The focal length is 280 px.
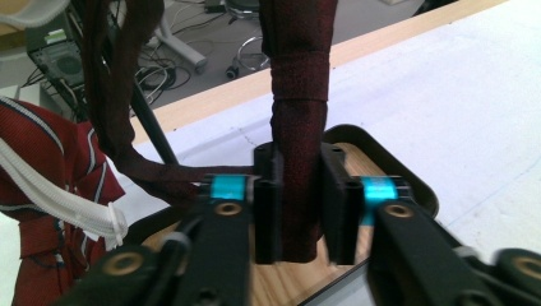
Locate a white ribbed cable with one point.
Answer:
[63,204]

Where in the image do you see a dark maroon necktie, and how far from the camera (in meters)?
(296, 147), 0.090 meters

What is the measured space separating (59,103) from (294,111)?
61.99 inches

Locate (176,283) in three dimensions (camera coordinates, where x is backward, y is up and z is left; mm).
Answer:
(-54, -25, 18)

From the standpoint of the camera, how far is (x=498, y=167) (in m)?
0.23

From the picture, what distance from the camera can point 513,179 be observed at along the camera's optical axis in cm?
22.2

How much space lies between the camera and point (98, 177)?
180 mm

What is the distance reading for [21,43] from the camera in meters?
1.71

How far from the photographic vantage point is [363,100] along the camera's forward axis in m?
0.29

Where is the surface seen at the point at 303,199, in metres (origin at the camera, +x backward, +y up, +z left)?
(-0.092, -0.015, -0.011)

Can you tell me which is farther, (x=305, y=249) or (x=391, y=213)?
(x=305, y=249)

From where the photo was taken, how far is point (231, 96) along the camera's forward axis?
339 millimetres

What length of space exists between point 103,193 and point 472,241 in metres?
0.26

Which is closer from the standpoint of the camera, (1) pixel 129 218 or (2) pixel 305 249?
(2) pixel 305 249

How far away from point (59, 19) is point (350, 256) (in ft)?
5.00

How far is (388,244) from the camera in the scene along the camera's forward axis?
0.06 m

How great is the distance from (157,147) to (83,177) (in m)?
0.06

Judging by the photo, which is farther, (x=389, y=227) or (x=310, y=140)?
(x=310, y=140)

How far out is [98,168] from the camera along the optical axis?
0.18 metres
